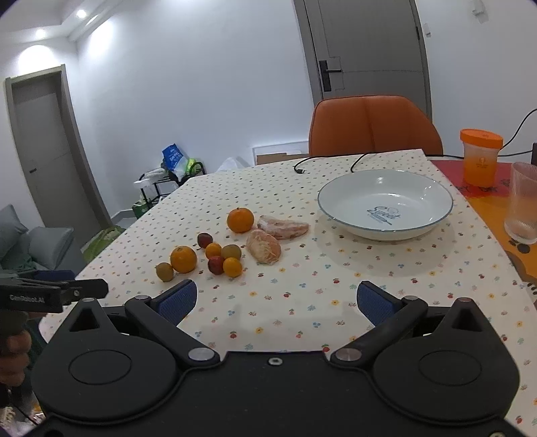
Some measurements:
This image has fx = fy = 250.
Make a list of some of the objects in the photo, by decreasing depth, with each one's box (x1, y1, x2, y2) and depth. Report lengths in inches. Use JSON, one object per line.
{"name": "blue plastic bag", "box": [162, 144, 183, 171], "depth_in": 75.1}
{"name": "gray door", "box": [304, 0, 430, 114], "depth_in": 53.7}
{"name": "brown leather chair", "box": [309, 96, 443, 156], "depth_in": 30.1}
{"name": "orange fruit", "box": [227, 208, 254, 233], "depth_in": 15.4}
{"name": "white enamel bowl", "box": [318, 170, 453, 241], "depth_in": 15.3}
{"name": "dark red fruit", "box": [197, 233, 213, 249], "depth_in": 14.7}
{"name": "peeled citrus fruit", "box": [257, 215, 310, 240], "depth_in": 14.0}
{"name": "orange lidded jar", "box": [460, 129, 503, 188], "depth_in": 13.7}
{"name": "orange fruit", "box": [205, 243, 222, 259], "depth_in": 13.4}
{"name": "peeled citrus fruit", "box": [246, 229, 282, 264], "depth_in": 12.7}
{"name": "orange fruit", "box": [170, 246, 197, 273], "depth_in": 12.7}
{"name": "peeled citrus fruit", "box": [155, 263, 174, 282], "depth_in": 12.4}
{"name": "dark red fruit", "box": [208, 256, 224, 275], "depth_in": 12.2}
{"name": "orange fruit", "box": [223, 257, 242, 278], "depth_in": 11.8}

